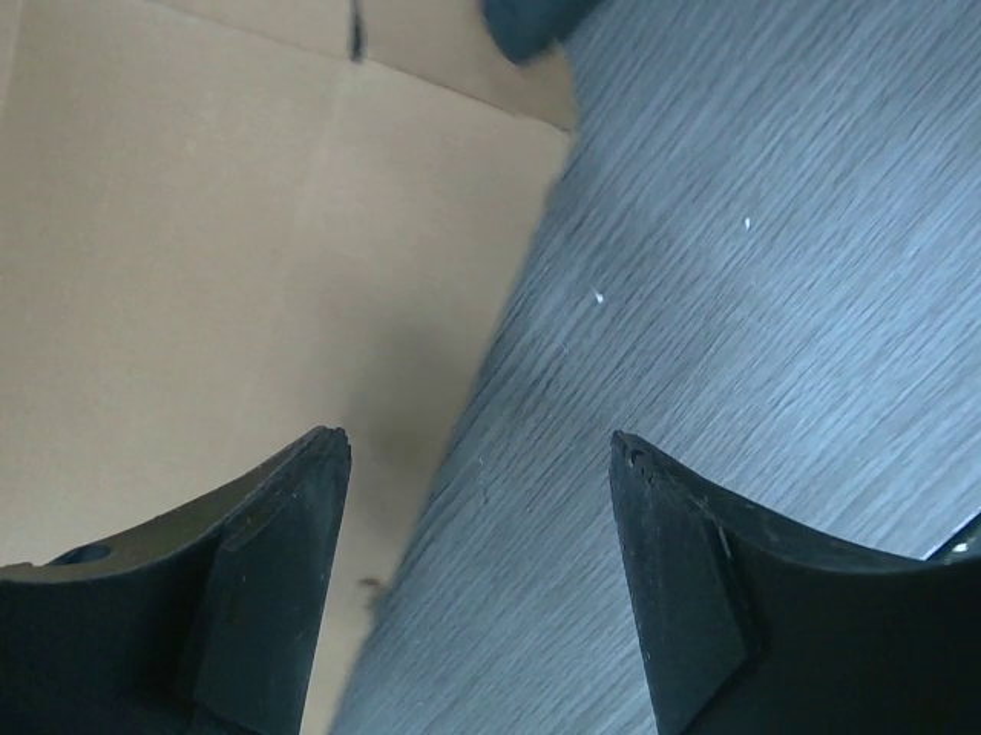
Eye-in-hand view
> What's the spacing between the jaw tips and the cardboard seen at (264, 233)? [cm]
12.6cm
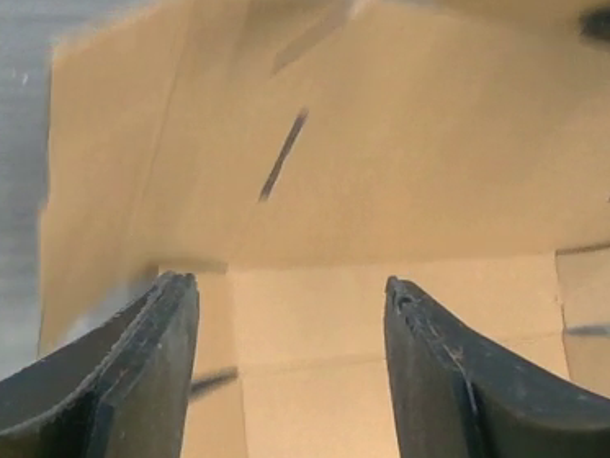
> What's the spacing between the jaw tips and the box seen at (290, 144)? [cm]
15.0cm
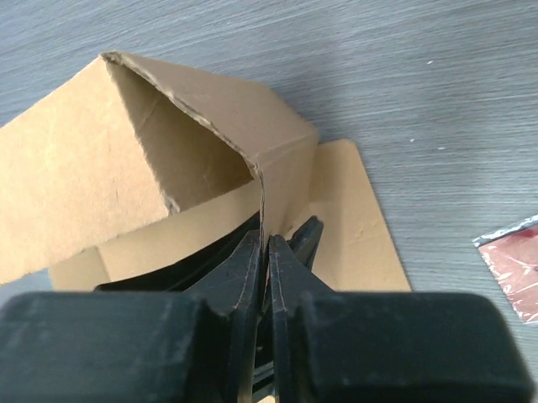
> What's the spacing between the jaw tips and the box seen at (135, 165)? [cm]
6.3cm
